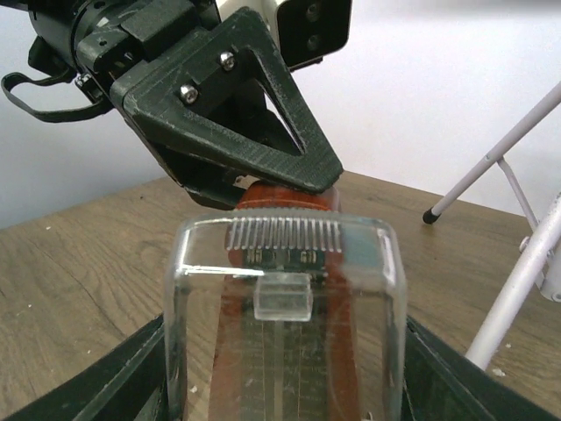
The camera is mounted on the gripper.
Tell me the distance between the camera and the surface at column 461, row 103.
A. 53 cm B. 31 cm
A
Using depth, how far is the surface at column 529, row 188 from the surface at column 381, row 184?
A. 12 cm B. 7 cm C. 42 cm D. 23 cm
D
Is the surface at column 258, row 89 at a shallower depth than the surface at column 233, row 359?
A. No B. Yes
A
